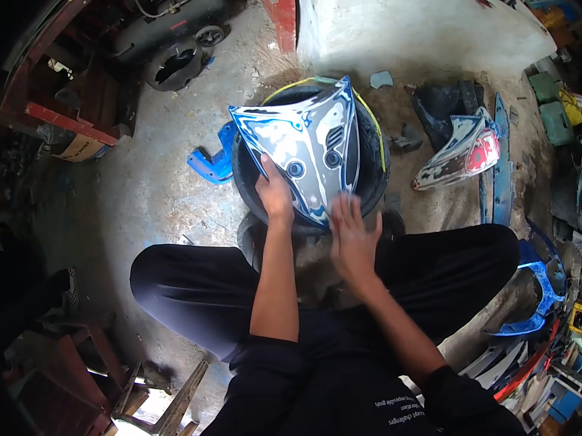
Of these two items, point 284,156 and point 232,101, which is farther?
point 232,101

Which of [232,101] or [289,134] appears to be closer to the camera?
[289,134]

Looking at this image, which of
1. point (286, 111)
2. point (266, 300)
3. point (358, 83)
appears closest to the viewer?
point (266, 300)

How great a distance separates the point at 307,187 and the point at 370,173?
16.8 cm

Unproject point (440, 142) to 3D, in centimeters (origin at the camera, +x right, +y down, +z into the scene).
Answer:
(52.9, -27.9, 63.8)

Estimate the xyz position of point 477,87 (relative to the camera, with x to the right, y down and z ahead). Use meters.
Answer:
(0.698, -0.516, 0.518)

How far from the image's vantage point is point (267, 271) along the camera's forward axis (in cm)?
36.4

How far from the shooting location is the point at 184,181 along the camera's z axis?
72.4 cm

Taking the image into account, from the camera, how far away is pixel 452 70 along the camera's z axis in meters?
0.58

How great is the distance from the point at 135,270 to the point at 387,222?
2.342 ft

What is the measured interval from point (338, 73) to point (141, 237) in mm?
919

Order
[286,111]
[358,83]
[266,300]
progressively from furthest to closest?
1. [358,83]
2. [286,111]
3. [266,300]

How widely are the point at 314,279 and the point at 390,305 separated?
0.40m

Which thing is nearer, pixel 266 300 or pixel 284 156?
pixel 266 300

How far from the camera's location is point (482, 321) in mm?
664

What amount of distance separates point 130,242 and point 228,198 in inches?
18.61

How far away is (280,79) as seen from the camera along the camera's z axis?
696 mm

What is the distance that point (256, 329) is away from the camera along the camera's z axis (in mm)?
328

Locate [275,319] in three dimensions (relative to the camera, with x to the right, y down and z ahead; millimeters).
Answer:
(-27, 159, 328)

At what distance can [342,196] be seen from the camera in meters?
0.42

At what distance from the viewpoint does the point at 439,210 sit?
0.67 metres

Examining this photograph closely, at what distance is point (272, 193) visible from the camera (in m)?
0.40

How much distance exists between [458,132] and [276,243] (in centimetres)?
64.9
